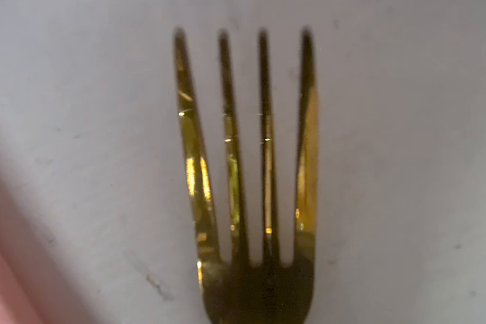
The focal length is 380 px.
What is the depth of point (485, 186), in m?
0.08
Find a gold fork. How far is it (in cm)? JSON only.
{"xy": [256, 297], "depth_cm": 8.9}
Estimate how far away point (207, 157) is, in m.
0.09
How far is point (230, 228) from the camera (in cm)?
8.9
